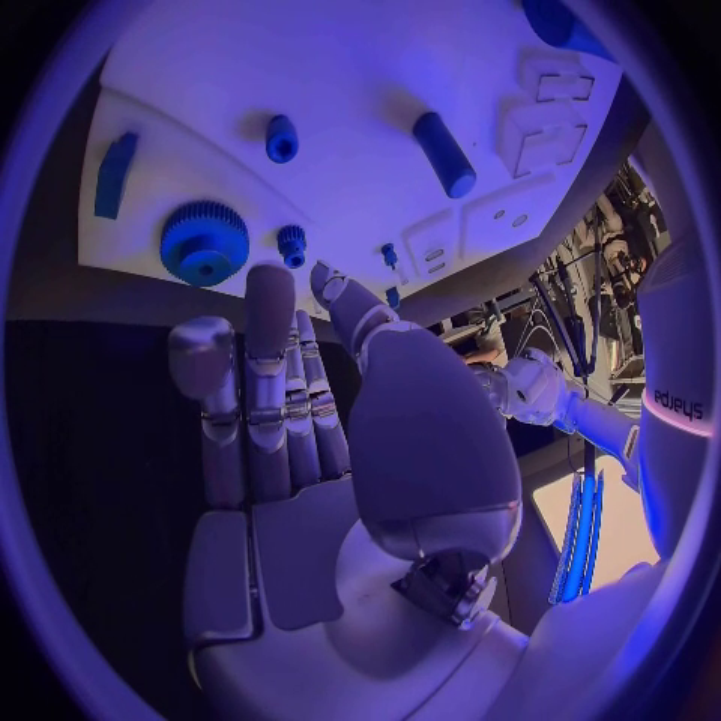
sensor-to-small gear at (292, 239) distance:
13 centimeters
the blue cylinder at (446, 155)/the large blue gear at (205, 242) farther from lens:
the large blue gear
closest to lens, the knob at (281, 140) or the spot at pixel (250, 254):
the knob at (281, 140)
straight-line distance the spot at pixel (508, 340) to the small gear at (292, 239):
158 centimeters
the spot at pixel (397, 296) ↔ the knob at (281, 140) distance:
25 centimeters
